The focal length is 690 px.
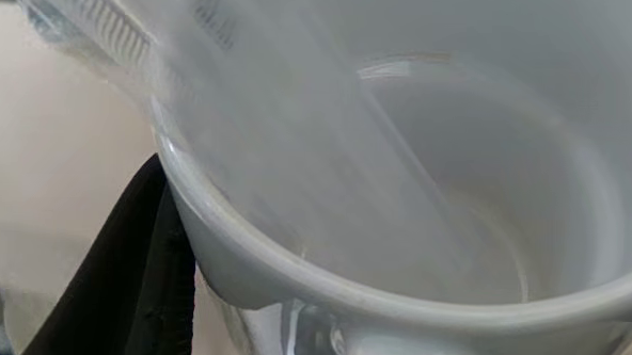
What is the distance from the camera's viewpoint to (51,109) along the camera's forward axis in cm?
54.8

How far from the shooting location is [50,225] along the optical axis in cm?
45.8

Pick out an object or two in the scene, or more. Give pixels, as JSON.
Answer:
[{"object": "cup", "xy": [491, 129]}]

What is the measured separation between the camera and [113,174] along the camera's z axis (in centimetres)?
48.4

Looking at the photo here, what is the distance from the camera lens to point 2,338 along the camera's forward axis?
0.921 metres
